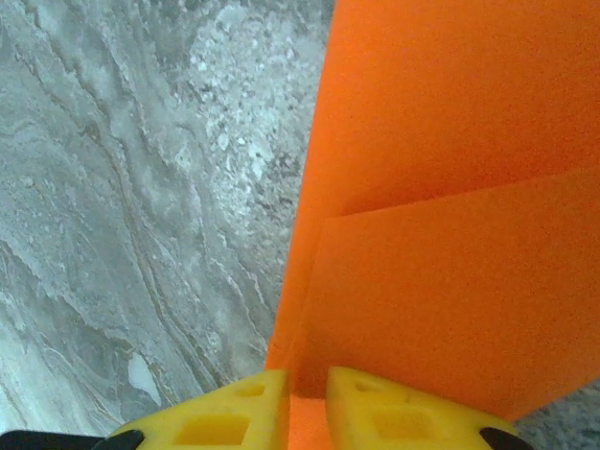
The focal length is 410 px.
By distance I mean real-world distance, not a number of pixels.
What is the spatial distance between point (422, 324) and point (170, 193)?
80 millimetres

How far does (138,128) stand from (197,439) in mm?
90

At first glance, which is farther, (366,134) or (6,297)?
(6,297)

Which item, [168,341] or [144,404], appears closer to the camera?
[168,341]

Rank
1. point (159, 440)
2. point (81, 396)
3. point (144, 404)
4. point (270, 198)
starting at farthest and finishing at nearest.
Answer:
1. point (81, 396)
2. point (144, 404)
3. point (270, 198)
4. point (159, 440)

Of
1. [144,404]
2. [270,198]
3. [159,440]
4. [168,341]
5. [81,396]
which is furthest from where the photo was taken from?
[81,396]

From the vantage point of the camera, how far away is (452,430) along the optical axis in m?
0.062

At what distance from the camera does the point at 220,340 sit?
0.118 m

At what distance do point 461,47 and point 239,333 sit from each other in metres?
0.086

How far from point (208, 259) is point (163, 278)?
1.01 inches

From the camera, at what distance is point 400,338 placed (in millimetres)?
76

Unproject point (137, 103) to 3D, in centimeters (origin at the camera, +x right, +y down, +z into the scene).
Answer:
(-4.8, -3.6, 12.1)

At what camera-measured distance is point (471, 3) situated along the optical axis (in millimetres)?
61

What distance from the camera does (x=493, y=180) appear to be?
64 millimetres

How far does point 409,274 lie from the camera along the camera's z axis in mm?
72

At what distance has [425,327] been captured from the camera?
0.237 feet

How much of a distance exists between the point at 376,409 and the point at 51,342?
20.1 centimetres

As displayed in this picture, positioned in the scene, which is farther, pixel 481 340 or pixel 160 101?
pixel 160 101

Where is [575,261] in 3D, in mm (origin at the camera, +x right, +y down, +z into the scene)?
(39, 5, 57)

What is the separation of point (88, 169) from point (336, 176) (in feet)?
0.354

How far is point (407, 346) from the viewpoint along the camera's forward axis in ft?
0.247

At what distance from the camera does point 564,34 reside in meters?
0.055

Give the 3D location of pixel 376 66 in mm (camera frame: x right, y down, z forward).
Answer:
(13, -28, 71)
